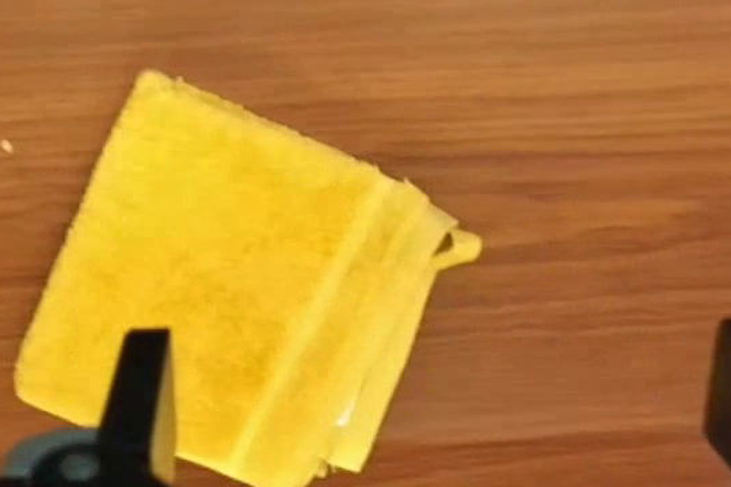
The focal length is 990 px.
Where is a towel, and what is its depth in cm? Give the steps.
Location: (221, 250)
Edges: (69, 226), (402, 375)
Apparent size = √((402 - 69)² + (375 - 226)²) = 365 px
True size ≈ 18.1 cm
Depth = focal length · true size / apparent size = 990 · 18.1 / 365 = 49.1 cm
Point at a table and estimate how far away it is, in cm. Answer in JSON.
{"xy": [600, 126], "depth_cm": 49.0}
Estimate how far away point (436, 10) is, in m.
0.47
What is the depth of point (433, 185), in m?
0.50
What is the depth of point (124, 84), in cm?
48.8
